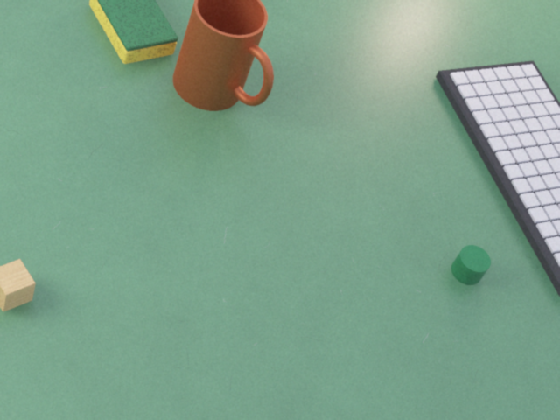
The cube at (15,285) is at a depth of one hundred two centimetres.
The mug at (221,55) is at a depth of one hundred seventeen centimetres.
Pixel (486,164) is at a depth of one hundred twenty-nine centimetres.
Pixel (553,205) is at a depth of one hundred twenty-six centimetres.
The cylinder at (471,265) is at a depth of one hundred seventeen centimetres.
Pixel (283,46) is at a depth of one hundred thirty-two centimetres.
